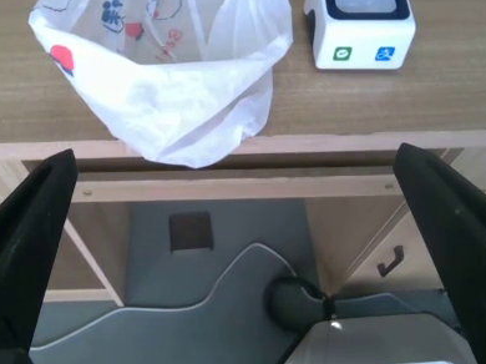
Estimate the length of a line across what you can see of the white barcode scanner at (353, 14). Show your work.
True size ~ 11.0 cm
Opposite edges: (305, 14), (413, 14)
Size in pixels = 413 - 305 = 108 px
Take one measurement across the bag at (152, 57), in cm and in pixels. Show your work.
True size ~ 22.3 cm
Opposite edges: (51, 57), (282, 57)
Size in pixels = 282 - 51 = 231 px
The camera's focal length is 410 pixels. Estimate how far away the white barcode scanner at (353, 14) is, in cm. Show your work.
Distance from the camera = focal length * true size / size in pixels = 410 * 11.0 / 108 = 41.8 cm
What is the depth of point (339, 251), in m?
0.88
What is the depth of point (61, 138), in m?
0.41
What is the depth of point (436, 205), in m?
0.11
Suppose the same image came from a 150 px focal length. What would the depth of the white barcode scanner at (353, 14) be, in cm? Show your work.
Distance from the camera = focal length * true size / size in pixels = 150 * 11.0 / 108 = 15.3 cm
